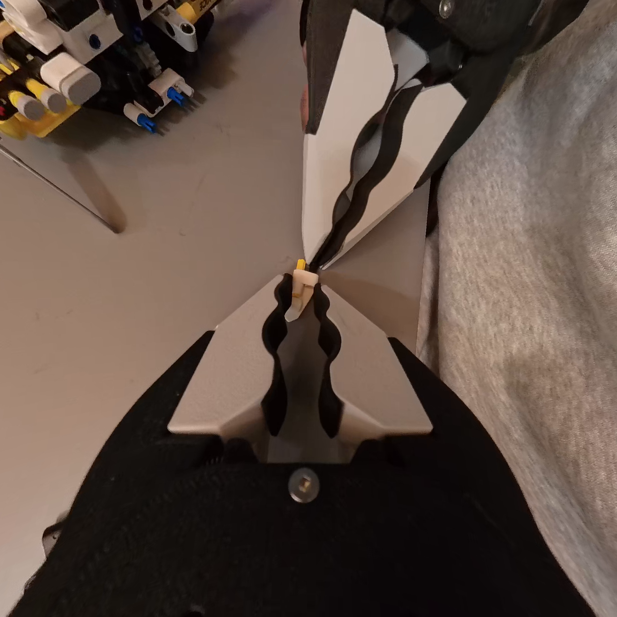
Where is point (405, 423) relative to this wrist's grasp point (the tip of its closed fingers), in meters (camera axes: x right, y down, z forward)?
(0.024, 0.043, -0.087)

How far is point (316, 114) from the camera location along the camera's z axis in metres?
0.11

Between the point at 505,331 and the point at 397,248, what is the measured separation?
8.1 centimetres

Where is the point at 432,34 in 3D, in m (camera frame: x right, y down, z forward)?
(0.051, -0.113, 0.107)

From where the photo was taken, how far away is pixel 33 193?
0.13m

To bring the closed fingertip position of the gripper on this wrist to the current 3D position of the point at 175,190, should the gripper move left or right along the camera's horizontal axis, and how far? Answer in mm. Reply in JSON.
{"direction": "left", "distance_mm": 75}

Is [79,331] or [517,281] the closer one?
[79,331]

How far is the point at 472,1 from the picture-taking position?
9.7cm

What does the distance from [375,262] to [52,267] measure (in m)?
0.17

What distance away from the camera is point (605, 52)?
0.393 ft

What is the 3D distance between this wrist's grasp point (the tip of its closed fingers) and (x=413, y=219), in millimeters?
99

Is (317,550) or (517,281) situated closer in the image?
(317,550)

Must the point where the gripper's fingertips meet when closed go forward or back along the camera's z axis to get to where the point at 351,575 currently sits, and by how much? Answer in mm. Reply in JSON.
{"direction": "back", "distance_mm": 113}

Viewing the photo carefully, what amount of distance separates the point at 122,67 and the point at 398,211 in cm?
17.2

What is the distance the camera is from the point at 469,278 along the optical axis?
0.16 meters

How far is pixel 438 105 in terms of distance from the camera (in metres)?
0.12

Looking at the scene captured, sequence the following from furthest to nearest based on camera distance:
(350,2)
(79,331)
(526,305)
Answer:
1. (526,305)
2. (79,331)
3. (350,2)

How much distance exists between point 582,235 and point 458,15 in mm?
108

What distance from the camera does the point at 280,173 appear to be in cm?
16.7

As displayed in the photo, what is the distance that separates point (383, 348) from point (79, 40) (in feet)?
0.56

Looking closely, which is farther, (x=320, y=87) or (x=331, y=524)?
(x=320, y=87)

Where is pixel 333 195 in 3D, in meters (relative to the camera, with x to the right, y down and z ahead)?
(0.012, -0.055, 0.126)

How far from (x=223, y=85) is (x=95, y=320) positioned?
0.17 metres

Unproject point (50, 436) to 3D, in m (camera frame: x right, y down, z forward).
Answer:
(-0.109, 0.054, 0.109)

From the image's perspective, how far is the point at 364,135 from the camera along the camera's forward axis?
0.546ft

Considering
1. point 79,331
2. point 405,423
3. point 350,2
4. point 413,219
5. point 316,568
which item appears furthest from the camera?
point 413,219

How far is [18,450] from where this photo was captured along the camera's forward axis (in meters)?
0.10
